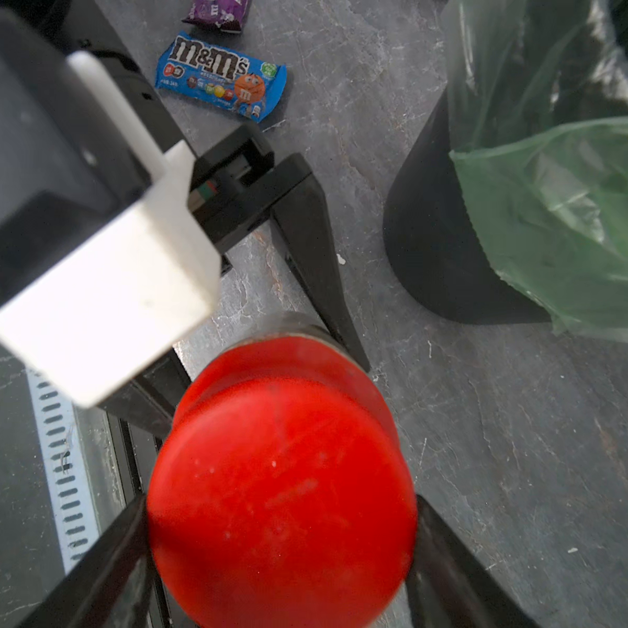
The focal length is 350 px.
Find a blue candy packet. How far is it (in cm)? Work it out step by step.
Pixel: (203, 70)
Endpoints: (160, 57), (280, 97)
Apparent span = √((280 - 160)² + (97 - 57)²) = 126 px
True span ≈ 13.0 cm
Depth = focal length × true span / apparent span = 350 × 13.0 / 126 = 36.1 cm
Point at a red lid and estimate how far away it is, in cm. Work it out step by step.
Pixel: (283, 515)
Endpoints: (150, 481), (411, 481)
Apparent span = 411 - 150 = 261 px
True span ≈ 5.9 cm
Depth = focal length × true span / apparent span = 350 × 5.9 / 261 = 7.9 cm
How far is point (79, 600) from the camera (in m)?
0.060
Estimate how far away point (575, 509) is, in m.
0.318
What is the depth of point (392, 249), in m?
0.321
